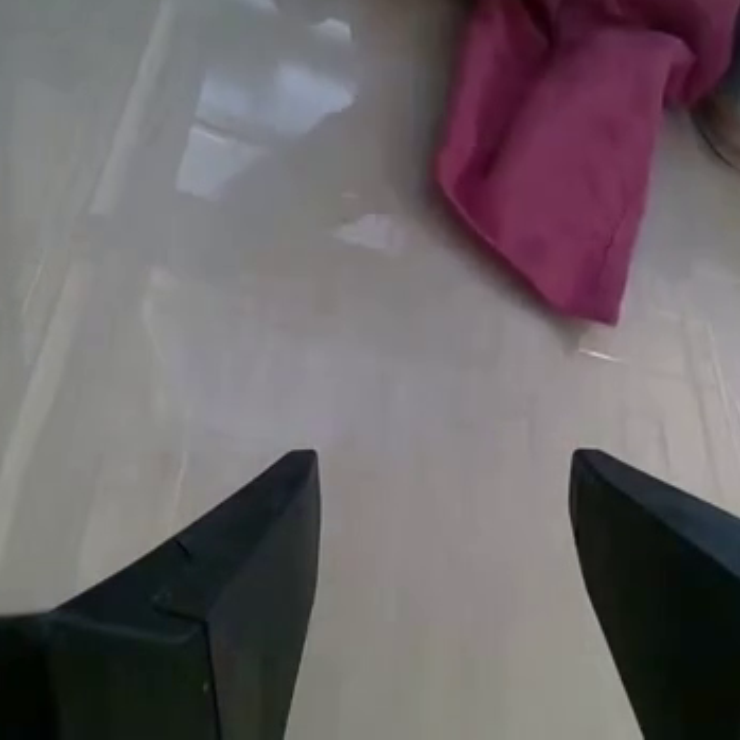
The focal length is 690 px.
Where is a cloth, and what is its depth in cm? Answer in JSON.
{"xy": [590, 49], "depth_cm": 34.7}
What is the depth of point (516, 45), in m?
0.361
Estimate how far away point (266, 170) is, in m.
0.274
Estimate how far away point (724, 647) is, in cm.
6.6
